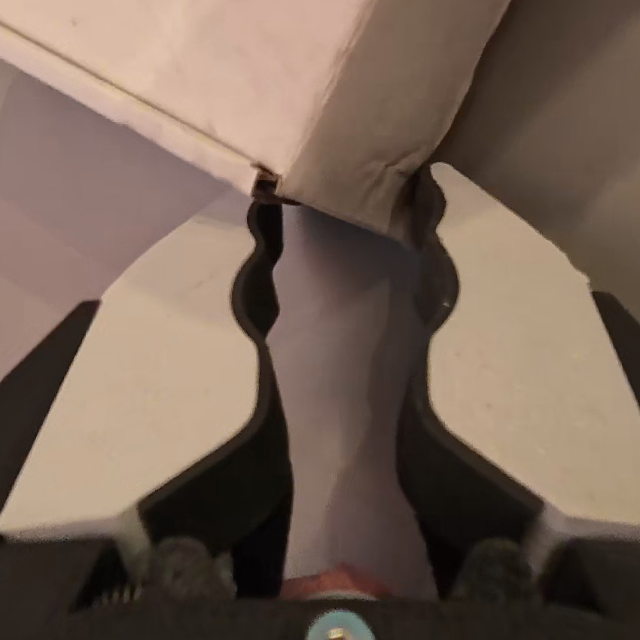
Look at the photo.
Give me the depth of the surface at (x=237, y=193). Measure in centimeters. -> 11.6cm.
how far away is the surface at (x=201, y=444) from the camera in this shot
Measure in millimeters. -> 73mm.
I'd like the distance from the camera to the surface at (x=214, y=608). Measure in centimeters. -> 5.6cm.
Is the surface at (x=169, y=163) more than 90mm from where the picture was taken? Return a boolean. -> True
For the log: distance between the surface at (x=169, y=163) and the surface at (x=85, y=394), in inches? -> 3.9in.
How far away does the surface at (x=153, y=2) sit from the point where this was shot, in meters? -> 0.098m.
